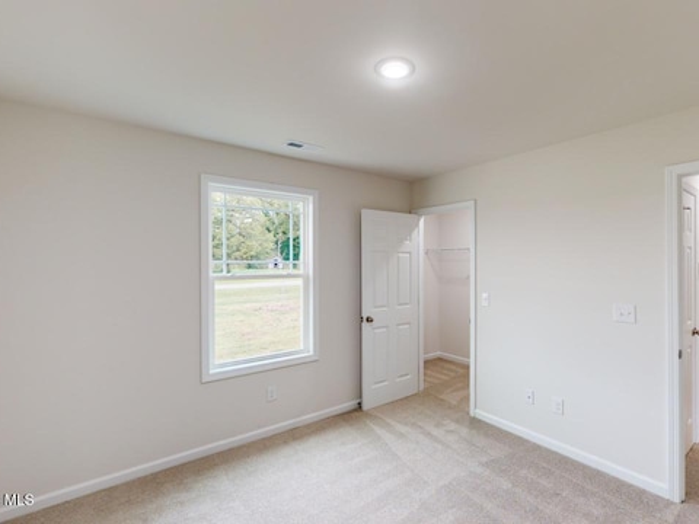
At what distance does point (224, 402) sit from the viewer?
125 inches

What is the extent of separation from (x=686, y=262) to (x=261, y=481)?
11.6ft

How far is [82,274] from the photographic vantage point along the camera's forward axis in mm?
2630

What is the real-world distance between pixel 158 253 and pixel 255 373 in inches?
50.0

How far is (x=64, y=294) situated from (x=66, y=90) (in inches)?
49.2

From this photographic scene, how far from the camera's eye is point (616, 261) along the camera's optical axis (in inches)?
97.9

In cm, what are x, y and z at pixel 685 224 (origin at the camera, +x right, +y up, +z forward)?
(251, 28, 248)

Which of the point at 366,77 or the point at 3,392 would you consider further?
the point at 3,392

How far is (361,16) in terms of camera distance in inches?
56.5

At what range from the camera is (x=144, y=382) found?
2.84 m

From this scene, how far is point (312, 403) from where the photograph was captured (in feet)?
11.9

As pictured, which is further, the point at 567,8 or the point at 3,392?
the point at 3,392

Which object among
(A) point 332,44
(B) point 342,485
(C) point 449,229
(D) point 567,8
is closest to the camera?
(D) point 567,8

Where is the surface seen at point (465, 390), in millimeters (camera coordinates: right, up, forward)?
(1401, -1537, 4248)

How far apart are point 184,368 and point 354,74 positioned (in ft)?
8.11

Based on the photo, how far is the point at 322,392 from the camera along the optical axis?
369 cm

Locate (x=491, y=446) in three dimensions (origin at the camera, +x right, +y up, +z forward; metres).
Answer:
(1.20, -1.54, 2.95)

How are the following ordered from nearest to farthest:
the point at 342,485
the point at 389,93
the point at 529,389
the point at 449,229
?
the point at 389,93 → the point at 342,485 → the point at 529,389 → the point at 449,229

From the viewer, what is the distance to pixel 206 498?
2511 mm

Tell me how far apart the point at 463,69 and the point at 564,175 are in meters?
1.58

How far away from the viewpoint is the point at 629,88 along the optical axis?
188cm

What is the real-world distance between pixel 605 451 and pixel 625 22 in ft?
9.07

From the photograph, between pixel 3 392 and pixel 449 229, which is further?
pixel 449 229
